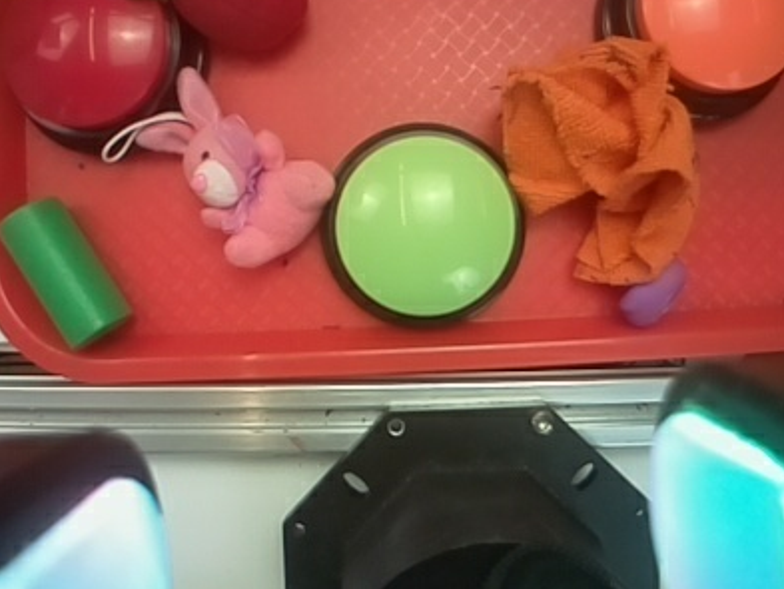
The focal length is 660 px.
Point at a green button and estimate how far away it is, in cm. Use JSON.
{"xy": [423, 220], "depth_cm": 25.8}
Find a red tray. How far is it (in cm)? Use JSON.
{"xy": [403, 4], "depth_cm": 29.1}
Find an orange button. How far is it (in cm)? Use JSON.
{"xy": [723, 4], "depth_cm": 25.9}
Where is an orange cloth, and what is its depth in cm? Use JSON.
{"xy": [603, 152], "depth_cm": 24.7}
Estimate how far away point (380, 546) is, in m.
0.229
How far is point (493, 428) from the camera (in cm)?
26.7
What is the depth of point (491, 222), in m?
0.260
